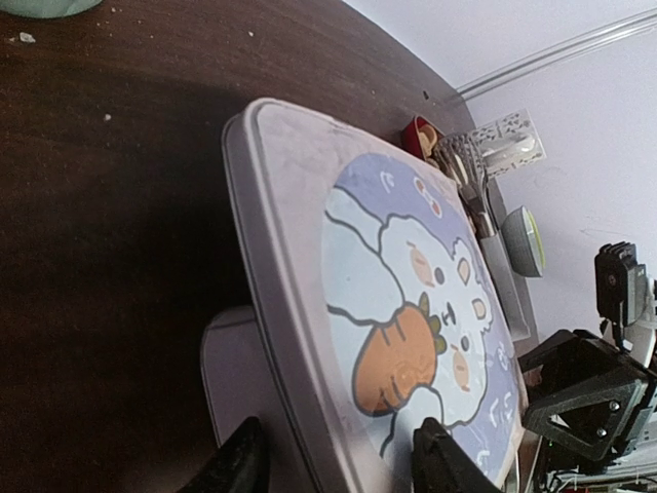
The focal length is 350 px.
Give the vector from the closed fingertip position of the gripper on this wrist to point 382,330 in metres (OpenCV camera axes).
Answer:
(0.012, -0.031, 0.007)

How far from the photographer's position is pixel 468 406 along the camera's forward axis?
12.2cm

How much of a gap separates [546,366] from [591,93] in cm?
66.5

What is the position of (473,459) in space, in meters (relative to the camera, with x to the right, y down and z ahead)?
(0.055, 0.081, 0.115)

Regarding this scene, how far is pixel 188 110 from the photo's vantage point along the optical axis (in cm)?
14.0

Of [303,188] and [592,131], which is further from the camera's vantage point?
[592,131]

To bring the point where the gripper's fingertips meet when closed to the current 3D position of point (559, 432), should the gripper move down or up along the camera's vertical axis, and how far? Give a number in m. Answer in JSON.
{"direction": "down", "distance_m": 0.058}

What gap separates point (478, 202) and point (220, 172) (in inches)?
10.60

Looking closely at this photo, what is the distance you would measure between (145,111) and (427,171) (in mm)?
150

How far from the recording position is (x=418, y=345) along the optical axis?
11.1cm

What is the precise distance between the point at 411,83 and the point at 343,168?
0.353 m

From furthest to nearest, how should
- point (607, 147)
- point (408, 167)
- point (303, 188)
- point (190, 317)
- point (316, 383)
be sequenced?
point (607, 147)
point (408, 167)
point (190, 317)
point (303, 188)
point (316, 383)

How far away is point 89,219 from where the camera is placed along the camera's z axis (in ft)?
0.319

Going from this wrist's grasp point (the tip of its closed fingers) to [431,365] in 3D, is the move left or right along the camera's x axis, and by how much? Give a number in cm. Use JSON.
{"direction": "right", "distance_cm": 3.2}

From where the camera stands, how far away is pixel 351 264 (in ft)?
0.330

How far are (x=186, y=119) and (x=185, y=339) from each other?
9.6 cm

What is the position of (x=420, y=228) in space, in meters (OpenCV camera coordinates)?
(0.036, -0.012, 0.145)

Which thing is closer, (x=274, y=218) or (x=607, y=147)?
(x=274, y=218)

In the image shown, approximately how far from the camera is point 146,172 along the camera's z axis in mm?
118

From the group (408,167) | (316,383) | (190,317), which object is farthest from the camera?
(408,167)

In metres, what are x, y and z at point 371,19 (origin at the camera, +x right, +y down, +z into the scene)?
(0.047, -0.330, 0.400)

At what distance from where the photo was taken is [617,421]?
6.10 inches

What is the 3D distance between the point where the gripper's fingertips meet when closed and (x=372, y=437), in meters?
0.015

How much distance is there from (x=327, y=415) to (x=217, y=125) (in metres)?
0.137

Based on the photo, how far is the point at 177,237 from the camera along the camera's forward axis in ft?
0.405

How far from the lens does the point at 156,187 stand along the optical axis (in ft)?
0.396

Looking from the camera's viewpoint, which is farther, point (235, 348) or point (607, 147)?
point (607, 147)
